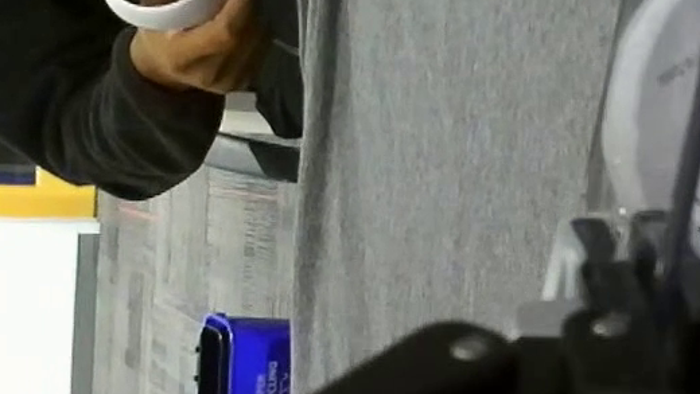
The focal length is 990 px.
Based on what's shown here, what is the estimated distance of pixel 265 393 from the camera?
2599mm

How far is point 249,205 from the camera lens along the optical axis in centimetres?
353.3

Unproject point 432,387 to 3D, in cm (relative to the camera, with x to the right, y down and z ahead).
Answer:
(0.9, 2.2, 11.2)

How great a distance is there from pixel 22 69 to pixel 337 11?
531 mm

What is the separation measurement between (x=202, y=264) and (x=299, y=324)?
132.52 inches

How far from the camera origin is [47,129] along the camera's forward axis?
1.020 m

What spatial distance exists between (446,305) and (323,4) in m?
0.216

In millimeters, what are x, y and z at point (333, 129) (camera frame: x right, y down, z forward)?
(-10, -42, 611)

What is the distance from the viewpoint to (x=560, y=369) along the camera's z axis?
0.123 meters

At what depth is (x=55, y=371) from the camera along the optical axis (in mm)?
4775

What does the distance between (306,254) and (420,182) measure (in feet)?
0.481

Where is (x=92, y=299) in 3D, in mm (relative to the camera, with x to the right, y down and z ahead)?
(-1238, 495, 4980)

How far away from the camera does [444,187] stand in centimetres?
49.1

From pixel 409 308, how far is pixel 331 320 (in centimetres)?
9.9

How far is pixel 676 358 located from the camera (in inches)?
5.18

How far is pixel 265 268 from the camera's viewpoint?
3.388 m

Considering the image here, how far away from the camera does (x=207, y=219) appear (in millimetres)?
3915
